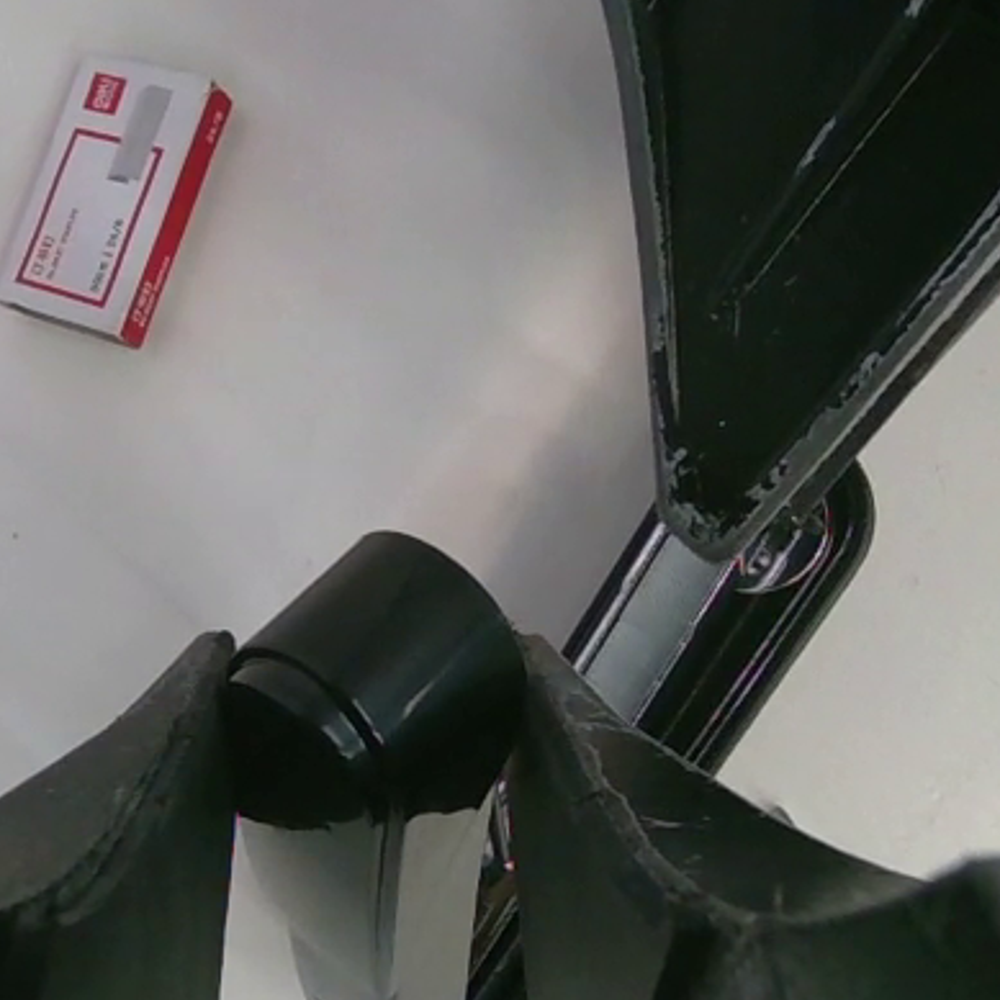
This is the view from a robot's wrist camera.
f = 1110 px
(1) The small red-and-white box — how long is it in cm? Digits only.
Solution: 6.7
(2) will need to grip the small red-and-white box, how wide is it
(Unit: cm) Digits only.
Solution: 4.1
